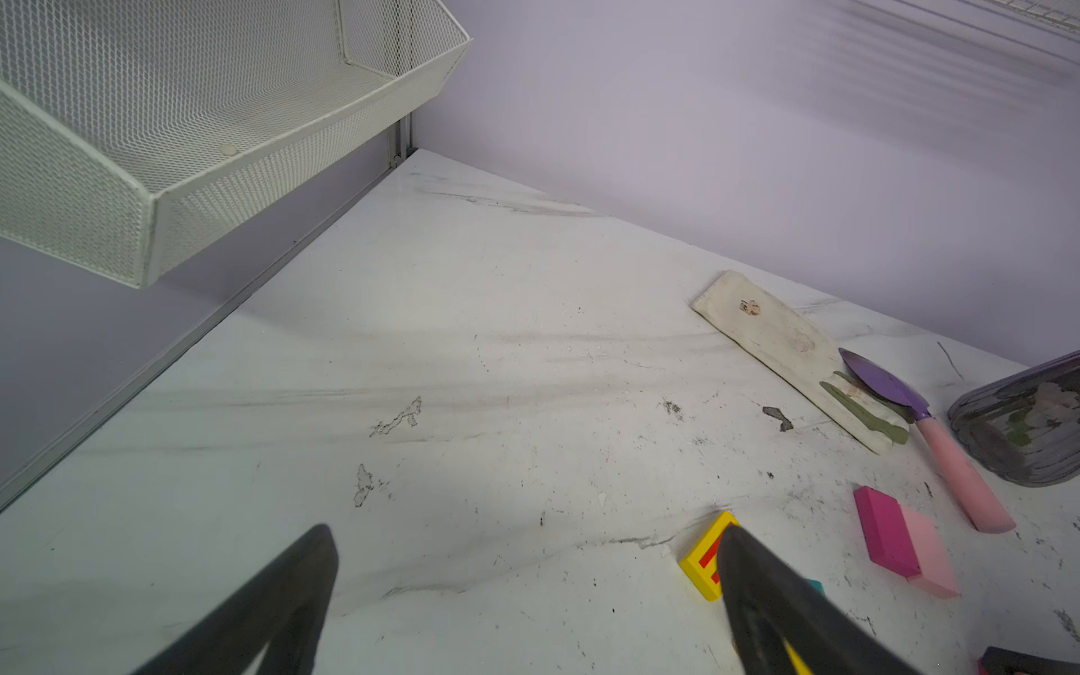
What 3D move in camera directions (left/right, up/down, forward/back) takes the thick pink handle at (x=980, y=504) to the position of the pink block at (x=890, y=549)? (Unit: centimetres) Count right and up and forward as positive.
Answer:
[-12.7, -1.5, -4.6]
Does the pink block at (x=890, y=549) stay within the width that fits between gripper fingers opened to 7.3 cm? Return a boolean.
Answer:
True
